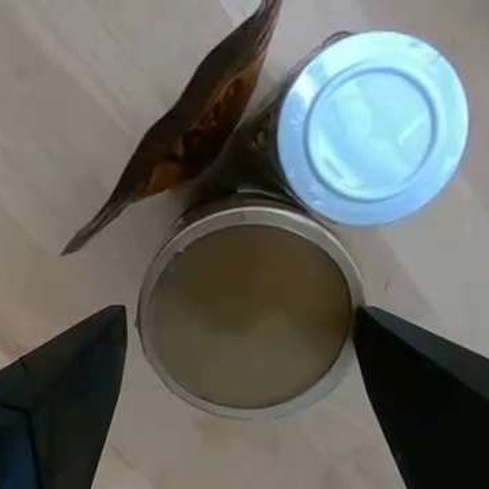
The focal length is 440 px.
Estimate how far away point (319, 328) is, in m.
0.110
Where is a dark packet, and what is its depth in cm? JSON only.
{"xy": [185, 129], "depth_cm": 9.5}
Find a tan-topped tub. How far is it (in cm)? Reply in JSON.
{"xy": [250, 317], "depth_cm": 11.1}
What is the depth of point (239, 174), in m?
0.211
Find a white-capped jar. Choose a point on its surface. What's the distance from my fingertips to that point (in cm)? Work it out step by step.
Where the fingertips would meet: pixel (242, 321), depth ≈ 10.9 cm
White-capped jar: pixel (375, 125), depth ≈ 10.1 cm
Forward = object depth − fingertip depth = 10.1 − 10.9 = -0.8 cm
Right of the fingertips ≈ 3.0 cm
Down from the fingertips ≈ -4.6 cm
Distance = √(forward² + right² + down²) = √((-0.8)² + 3.0² + (-4.6)²) = 5.5 cm
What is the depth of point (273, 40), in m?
0.195
